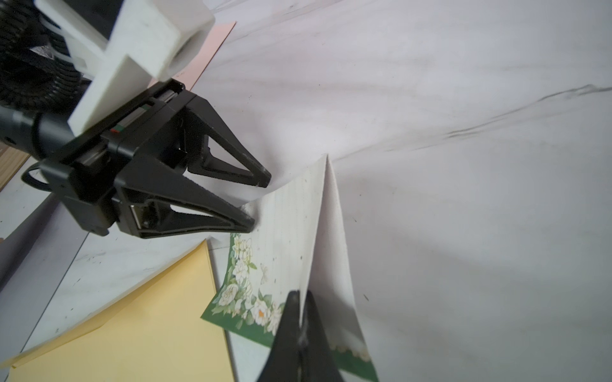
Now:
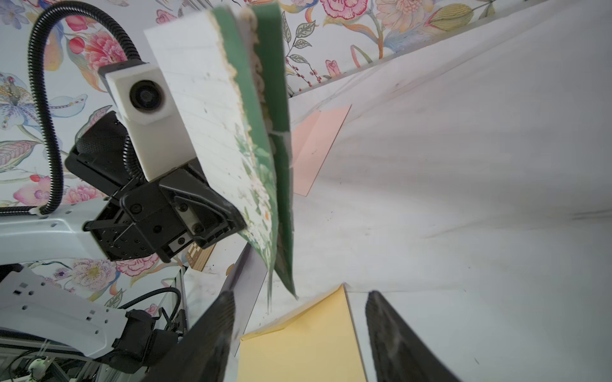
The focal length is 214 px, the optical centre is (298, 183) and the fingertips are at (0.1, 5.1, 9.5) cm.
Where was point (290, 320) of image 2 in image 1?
[112, 310]
